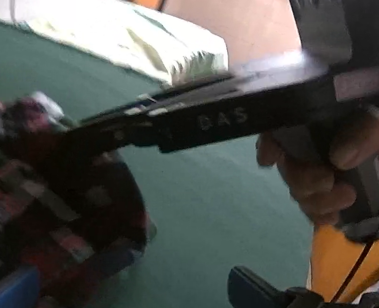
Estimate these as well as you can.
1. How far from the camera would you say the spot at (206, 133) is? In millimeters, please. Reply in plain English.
That's 147 mm.
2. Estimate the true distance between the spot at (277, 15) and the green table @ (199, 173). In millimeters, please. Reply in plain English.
The distance is about 2207 mm.
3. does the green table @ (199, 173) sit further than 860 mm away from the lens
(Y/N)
N.
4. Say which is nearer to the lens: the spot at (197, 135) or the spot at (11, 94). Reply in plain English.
It's the spot at (197, 135).
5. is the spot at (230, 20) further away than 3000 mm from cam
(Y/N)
N.
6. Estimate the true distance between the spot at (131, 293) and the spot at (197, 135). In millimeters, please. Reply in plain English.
The distance is about 126 mm.
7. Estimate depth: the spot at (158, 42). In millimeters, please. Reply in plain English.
997 mm or so.
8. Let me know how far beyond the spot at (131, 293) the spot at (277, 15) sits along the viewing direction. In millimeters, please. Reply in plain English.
The spot at (277, 15) sits 2024 mm further back.
